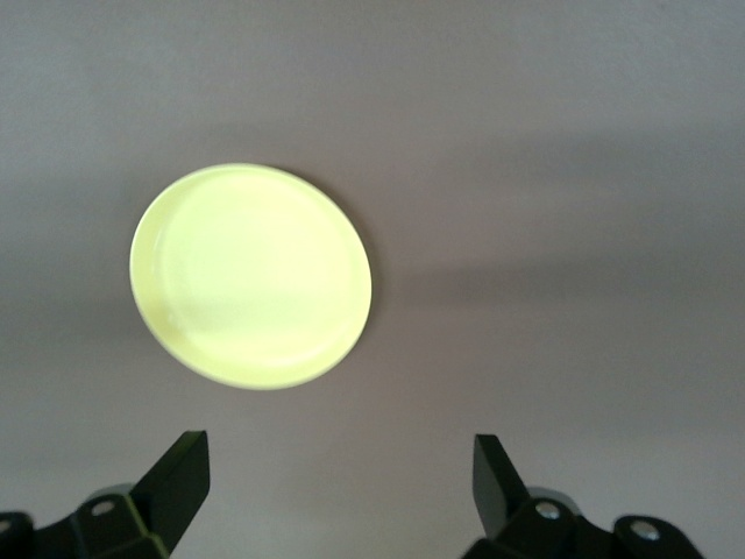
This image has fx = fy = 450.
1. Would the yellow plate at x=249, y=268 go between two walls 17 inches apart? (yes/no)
Yes
